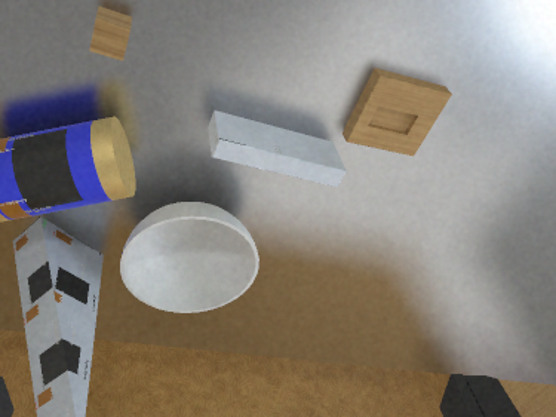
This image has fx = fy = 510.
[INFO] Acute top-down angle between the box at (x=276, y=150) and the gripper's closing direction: 19 degrees
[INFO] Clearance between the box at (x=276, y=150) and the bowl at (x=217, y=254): 50 mm
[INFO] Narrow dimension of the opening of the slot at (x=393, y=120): 18 mm
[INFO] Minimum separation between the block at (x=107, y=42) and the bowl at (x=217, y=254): 123 mm
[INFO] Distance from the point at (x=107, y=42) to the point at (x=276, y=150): 141 mm
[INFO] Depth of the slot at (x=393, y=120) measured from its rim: 5 mm
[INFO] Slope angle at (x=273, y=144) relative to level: 90 degrees
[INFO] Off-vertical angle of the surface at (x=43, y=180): 68 degrees
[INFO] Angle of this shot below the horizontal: 49 degrees
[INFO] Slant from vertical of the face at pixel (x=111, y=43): 90 degrees
